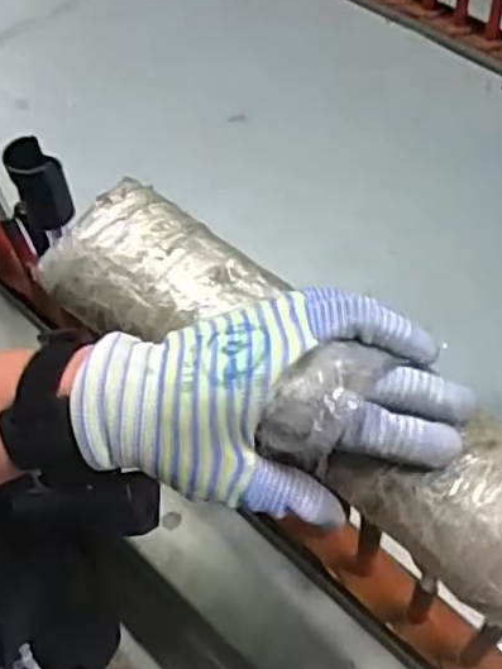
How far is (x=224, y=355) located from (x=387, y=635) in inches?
15.21

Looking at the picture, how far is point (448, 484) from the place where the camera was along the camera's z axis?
306 mm

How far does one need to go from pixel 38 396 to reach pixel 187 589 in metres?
0.37

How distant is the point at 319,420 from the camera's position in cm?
29.9

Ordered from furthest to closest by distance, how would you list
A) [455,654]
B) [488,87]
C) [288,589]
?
[488,87]
[288,589]
[455,654]

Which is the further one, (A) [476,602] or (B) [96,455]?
(B) [96,455]

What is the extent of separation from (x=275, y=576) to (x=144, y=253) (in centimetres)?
34.2

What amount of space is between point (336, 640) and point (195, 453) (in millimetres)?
369

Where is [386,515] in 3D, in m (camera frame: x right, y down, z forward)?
(0.059, 0.079, 0.316)

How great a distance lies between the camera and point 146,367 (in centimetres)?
32.6

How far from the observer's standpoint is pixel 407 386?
1.047 feet

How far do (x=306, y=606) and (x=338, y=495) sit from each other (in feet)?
1.09

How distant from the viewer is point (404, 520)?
31.0 centimetres

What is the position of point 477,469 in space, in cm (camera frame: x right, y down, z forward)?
(9.6, 5.7, 30.8)

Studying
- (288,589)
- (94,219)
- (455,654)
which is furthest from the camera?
(288,589)

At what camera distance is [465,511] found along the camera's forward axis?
29.8 cm

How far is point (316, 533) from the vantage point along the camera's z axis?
2.084ft

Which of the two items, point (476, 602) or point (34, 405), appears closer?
point (476, 602)

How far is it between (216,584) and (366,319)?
0.39 metres

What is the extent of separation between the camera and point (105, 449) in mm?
326

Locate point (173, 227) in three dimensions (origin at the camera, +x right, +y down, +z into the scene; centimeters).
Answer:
(-4.5, -6.1, 44.2)

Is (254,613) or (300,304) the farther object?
(254,613)

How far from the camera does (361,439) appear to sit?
303mm
